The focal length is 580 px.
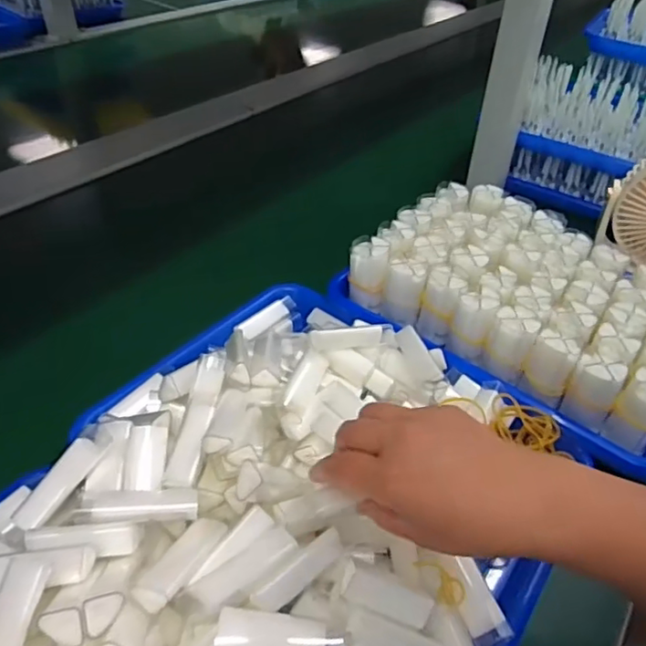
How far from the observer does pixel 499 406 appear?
0.445m

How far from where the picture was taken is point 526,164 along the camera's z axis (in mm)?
761

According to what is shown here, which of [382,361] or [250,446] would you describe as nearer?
[250,446]

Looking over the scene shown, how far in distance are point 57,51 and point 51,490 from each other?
40.94 inches

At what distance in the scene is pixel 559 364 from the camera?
441 mm

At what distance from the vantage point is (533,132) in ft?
2.350

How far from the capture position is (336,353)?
1.516 ft

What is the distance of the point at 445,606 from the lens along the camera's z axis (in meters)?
0.360

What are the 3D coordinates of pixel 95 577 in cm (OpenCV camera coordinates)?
(-11.6, 13.0, 32.9)

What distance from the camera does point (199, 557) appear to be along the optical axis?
0.339m

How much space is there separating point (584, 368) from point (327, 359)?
198 millimetres

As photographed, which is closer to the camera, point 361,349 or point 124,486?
point 124,486

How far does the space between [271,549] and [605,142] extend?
0.632 m

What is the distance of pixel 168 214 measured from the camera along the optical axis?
45.50 inches

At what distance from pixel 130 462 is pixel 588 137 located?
0.639 meters

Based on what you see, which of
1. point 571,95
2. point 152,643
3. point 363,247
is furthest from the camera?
point 571,95

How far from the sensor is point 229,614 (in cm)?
31.2

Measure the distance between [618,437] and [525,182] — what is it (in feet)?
1.339

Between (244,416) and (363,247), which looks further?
(363,247)

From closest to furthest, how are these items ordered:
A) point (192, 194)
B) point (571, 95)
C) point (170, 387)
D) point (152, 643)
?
point (152, 643) → point (170, 387) → point (571, 95) → point (192, 194)

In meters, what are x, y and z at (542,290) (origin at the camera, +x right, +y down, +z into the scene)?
(0.194, -0.029, 0.487)

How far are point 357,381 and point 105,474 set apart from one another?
18.3 centimetres

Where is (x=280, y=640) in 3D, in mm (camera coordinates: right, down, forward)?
(-19, 156, 306)
